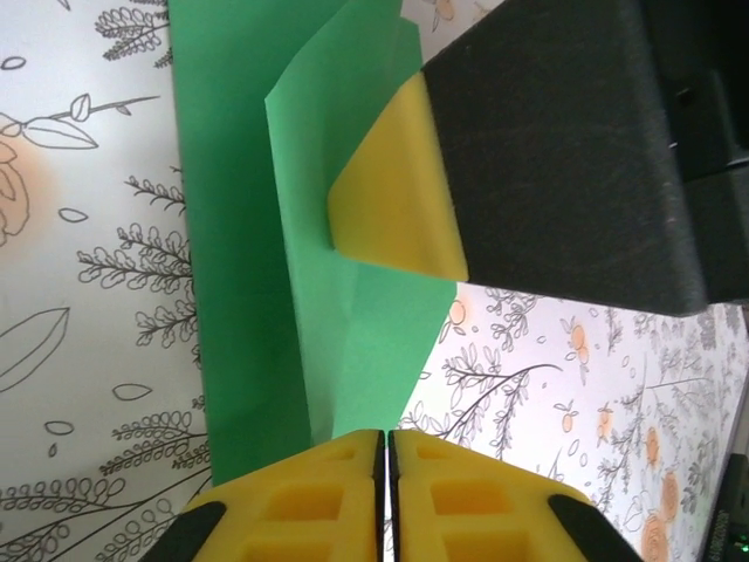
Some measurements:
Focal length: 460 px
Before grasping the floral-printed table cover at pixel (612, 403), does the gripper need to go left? no
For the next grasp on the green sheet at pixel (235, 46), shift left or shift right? left
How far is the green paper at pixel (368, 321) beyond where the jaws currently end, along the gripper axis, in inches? 1.8 in
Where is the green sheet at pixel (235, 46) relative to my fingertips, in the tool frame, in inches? left: 1.5 in, then up: 3.0 in, then forward: 2.5 in
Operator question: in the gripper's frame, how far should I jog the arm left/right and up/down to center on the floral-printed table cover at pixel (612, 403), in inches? right: 4.8 in, then down: 3.6 in
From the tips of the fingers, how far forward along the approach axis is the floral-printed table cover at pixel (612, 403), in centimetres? 12.0 cm
